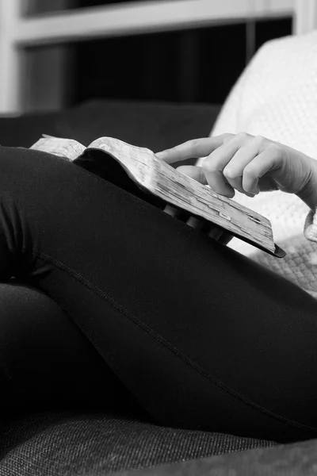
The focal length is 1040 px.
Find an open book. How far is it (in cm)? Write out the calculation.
Location: (171, 188)
Edges: (45, 136), (283, 252)
Apparent size = √((283 − 45)² + (252 − 136)²) = 265 px
Real size ≈ 25.0 cm
Distance = focal length × real size / apparent size = 1040 × 25.0 / 265 = 98.1 cm
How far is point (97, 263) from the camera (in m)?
0.973
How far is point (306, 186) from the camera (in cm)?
113.5
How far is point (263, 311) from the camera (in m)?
1.012
